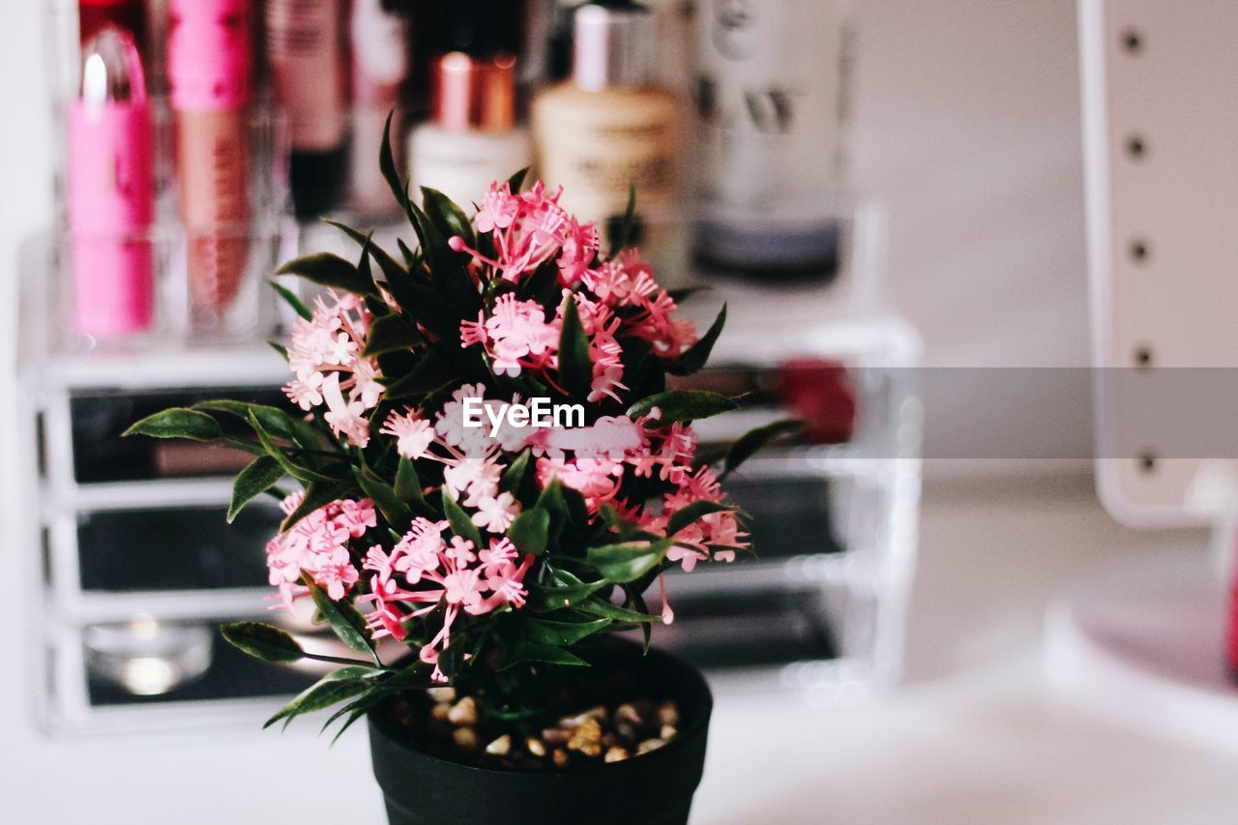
What depth does the camera see the green leaf @ (266, 418) at?
A) 40.0 cm
B) 128.7 cm
C) 87.2 cm
D) 59.0 cm
=> A) 40.0 cm
What depth does the camera see the white bottle @ (469, 129) at?
A) 113.5 cm
B) 247.0 cm
C) 52.2 cm
=> C) 52.2 cm
What depth does the camera see the gold bottle cap @ (476, 92) at?
A) 51.9 cm
B) 34.7 cm
=> A) 51.9 cm
